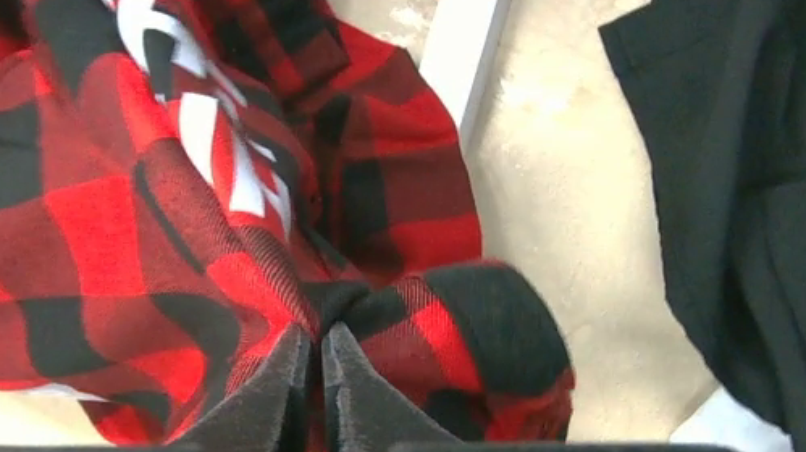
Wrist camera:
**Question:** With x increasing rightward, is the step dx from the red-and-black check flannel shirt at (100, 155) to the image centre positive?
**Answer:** yes

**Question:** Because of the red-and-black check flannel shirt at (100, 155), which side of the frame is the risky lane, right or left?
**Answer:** left

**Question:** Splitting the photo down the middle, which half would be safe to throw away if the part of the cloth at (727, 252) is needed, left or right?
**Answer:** left

